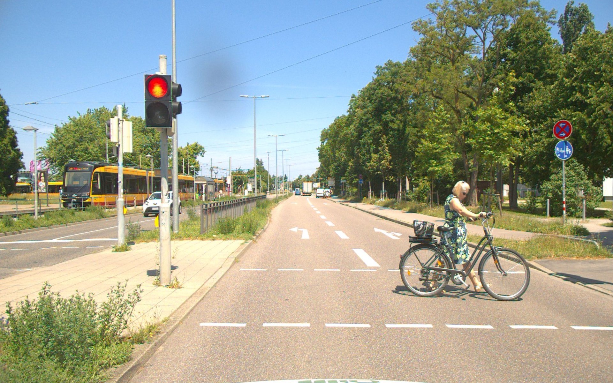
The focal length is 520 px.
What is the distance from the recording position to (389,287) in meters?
8.16

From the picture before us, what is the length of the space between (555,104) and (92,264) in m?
32.0

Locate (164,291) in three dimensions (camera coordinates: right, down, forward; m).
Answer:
(-2.10, 1.40, 7.34)

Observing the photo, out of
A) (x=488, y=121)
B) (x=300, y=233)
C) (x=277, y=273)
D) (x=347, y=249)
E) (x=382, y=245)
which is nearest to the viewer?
(x=277, y=273)

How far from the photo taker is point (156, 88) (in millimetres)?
7507

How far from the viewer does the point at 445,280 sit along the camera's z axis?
24.5 feet

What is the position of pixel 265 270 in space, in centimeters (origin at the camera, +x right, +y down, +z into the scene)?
(-86, 147, 967)

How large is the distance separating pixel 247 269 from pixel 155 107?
3.68 metres

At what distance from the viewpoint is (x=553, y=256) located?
10990 mm

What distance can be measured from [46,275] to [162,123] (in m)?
3.51

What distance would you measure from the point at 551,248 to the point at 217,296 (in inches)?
313

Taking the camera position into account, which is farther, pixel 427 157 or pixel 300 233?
pixel 427 157

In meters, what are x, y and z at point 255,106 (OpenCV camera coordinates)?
(-4.51, -6.35, 41.75)

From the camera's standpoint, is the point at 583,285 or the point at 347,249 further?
the point at 347,249

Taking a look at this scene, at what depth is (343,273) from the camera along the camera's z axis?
30.6ft

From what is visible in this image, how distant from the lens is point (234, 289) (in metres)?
7.86

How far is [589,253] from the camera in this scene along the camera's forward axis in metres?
11.0

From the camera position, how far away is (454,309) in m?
6.75

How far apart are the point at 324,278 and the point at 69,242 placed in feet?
35.7

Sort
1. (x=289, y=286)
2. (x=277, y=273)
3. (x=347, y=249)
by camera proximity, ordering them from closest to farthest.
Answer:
(x=289, y=286)
(x=277, y=273)
(x=347, y=249)

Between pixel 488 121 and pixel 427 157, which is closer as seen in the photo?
pixel 488 121

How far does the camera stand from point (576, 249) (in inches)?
444

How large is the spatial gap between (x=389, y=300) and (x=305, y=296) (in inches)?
47.6
